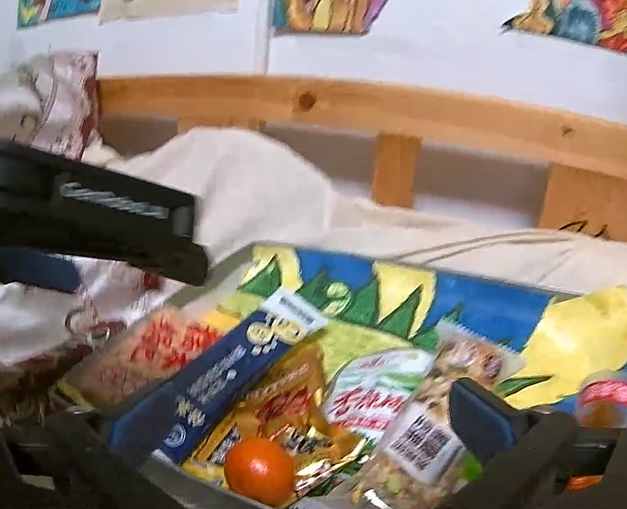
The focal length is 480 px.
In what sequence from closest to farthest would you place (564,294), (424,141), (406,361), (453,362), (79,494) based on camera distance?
(79,494)
(453,362)
(406,361)
(564,294)
(424,141)

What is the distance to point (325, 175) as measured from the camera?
0.55m

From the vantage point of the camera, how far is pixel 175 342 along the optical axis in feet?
1.00

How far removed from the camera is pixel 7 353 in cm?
30.2

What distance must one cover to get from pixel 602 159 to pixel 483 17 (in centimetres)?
21.2

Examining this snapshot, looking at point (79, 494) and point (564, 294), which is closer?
point (79, 494)

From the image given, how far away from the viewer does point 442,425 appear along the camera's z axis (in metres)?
0.21

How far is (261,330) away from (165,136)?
39.9 cm

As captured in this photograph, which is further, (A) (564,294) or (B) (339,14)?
(B) (339,14)

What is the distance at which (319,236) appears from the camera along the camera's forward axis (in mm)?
455

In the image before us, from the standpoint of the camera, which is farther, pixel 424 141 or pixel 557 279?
pixel 424 141

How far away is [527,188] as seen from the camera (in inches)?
19.15

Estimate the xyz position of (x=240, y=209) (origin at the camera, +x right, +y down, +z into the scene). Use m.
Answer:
(-0.073, -0.045, 0.480)

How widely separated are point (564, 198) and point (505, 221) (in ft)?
0.25

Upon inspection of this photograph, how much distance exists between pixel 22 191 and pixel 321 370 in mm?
207

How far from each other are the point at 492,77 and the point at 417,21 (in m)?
0.11

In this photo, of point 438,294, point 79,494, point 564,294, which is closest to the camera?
point 79,494

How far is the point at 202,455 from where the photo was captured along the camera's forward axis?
24.0 cm

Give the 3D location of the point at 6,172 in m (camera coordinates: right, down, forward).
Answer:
(-0.078, -0.021, 0.103)

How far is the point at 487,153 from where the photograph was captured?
492mm

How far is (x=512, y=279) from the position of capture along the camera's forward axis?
0.38m

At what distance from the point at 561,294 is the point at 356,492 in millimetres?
252

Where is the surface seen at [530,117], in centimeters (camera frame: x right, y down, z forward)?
(22.1, -14.1, 44.4)
